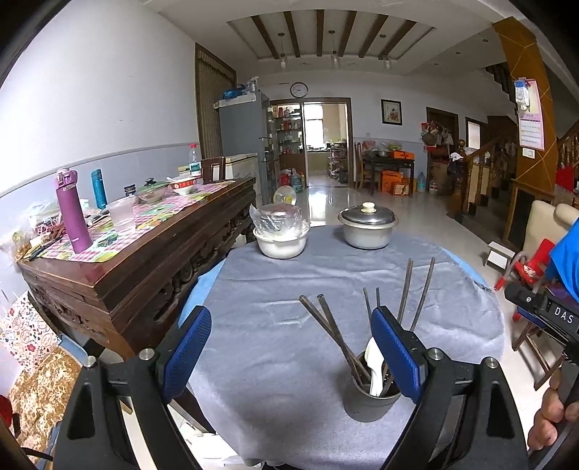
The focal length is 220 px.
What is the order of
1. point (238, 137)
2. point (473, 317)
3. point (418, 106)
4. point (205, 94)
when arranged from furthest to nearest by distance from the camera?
point (418, 106), point (238, 137), point (205, 94), point (473, 317)

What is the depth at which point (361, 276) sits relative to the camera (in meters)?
0.59

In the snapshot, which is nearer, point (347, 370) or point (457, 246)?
point (347, 370)

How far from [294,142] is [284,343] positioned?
4805mm

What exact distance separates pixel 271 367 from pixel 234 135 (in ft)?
10.26

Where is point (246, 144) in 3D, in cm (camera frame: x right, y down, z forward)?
(-60.1, -146.1, 284.0)

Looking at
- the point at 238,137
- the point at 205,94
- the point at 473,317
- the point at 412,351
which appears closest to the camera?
the point at 412,351

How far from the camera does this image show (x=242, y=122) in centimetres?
270.1

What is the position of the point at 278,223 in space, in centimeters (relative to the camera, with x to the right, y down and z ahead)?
(-3.2, -7.3, 65.8)

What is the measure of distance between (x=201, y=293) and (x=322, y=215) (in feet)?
8.49

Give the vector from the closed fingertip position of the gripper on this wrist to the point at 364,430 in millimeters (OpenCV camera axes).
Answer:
(110, 230, 96)

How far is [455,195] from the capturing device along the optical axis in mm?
2637

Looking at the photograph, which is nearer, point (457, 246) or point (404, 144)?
point (457, 246)

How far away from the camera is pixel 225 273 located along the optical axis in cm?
64.6

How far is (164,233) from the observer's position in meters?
0.45

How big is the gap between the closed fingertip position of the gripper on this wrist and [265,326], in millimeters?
346

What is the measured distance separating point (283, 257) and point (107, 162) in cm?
140.2

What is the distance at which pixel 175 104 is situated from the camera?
1714 millimetres

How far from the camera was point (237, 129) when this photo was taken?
2754mm

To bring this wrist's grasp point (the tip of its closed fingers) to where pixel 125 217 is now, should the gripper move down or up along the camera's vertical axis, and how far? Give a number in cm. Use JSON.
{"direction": "up", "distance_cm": 11.1}

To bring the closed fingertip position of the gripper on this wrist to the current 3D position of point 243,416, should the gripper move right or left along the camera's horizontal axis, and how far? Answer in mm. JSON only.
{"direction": "left", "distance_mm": 70}

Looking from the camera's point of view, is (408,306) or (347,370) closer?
(347,370)

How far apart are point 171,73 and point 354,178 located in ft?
13.32

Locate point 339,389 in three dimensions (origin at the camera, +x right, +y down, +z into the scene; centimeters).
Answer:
(8.2, 23.0, 30.1)

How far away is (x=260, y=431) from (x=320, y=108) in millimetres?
5246

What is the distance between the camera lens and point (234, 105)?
8.493ft

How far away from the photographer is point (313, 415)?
0.26 m
